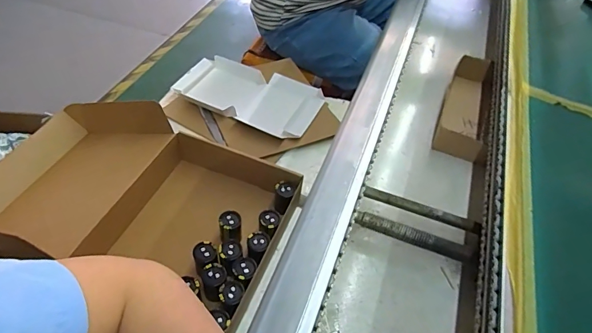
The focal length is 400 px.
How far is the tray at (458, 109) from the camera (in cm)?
67.6
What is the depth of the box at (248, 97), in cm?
85.3
